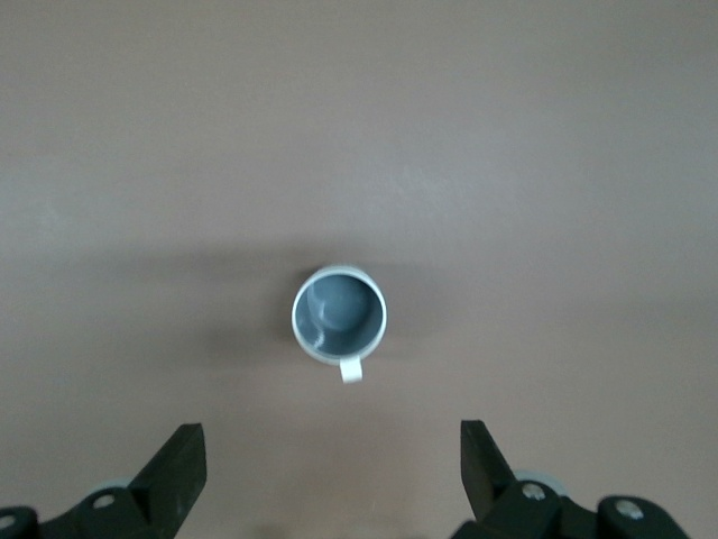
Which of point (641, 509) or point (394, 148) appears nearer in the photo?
point (641, 509)

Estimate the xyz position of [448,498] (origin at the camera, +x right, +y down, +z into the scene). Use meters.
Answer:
(0.100, 0.264, 0.502)

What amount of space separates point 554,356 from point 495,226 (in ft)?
0.533

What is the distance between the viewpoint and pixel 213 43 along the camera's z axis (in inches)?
17.15

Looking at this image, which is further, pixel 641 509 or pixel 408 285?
pixel 408 285

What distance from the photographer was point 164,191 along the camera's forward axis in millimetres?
452

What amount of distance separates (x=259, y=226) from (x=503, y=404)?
0.335 metres

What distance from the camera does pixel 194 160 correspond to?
1.473ft

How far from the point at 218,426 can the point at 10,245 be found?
292 mm

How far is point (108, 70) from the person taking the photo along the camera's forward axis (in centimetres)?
43.6

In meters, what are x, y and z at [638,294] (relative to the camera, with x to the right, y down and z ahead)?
(0.308, 0.026, 0.479)

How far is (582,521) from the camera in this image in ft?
0.325

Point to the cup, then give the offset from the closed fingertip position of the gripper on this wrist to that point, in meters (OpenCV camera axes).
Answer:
(338, 314), offset (-0.014, -0.013, 0.303)

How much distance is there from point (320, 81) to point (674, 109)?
375 mm

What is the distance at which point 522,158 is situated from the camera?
45.8 cm

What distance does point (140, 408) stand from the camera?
47.9 cm

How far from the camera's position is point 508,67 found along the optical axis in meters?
0.446
